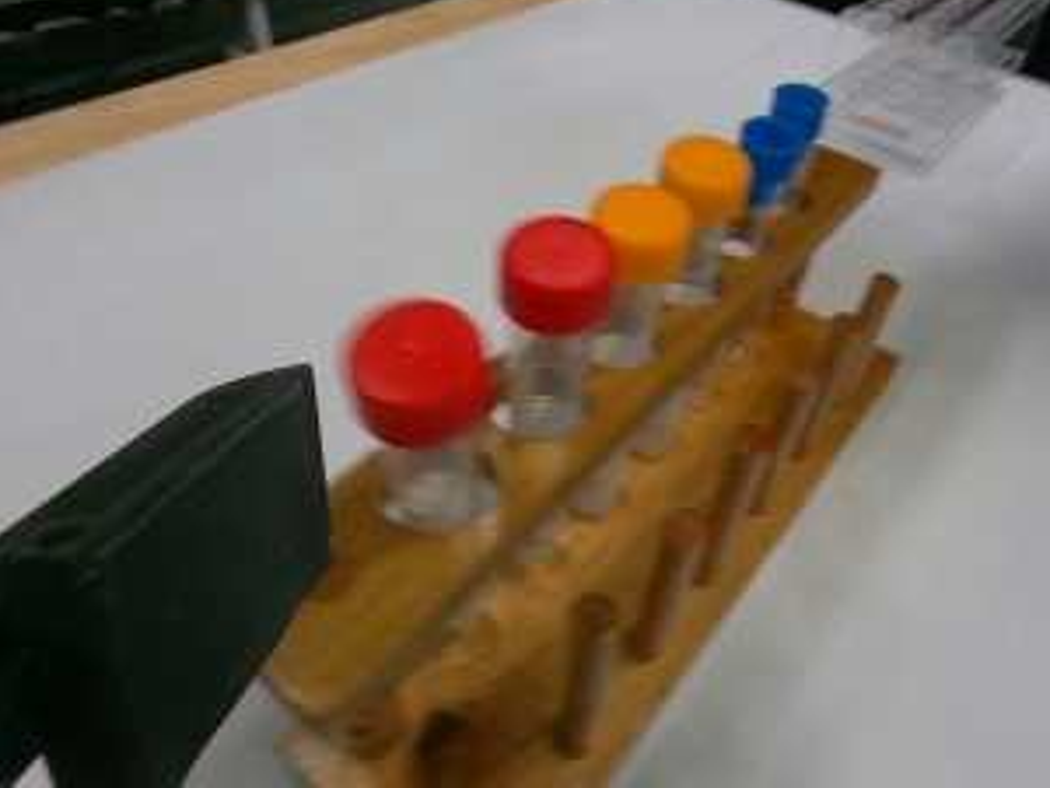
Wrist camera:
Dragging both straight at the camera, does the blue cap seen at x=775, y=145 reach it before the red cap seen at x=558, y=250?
no
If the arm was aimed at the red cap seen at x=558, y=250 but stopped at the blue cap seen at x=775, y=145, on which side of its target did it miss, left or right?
right
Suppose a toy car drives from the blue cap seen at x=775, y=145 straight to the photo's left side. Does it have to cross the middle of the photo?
yes
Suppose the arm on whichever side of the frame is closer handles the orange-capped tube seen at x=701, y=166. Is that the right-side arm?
yes
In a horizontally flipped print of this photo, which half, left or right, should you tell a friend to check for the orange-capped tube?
left
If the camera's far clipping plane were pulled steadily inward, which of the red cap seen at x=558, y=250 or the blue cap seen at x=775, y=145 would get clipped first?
the blue cap
